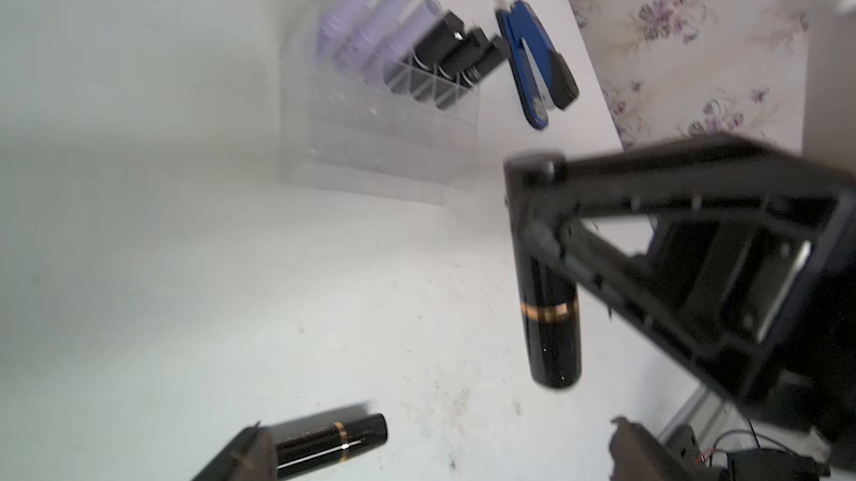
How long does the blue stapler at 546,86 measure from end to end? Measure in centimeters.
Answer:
13.5 centimeters
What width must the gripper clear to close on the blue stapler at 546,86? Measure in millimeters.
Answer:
57 millimeters
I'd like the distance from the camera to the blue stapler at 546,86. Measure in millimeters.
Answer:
518 millimeters
